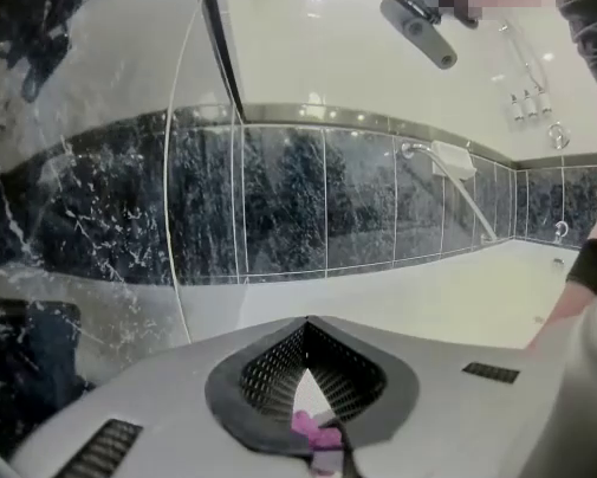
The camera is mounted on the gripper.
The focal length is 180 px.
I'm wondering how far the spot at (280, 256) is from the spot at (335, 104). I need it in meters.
Around 0.454 m
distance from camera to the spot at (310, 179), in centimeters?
Around 44.9 cm
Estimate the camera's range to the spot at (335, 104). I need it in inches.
Around 16.4 in
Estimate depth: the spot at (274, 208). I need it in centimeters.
Around 44.9 cm
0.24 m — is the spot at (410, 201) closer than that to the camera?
No
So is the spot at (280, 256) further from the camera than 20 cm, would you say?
Yes
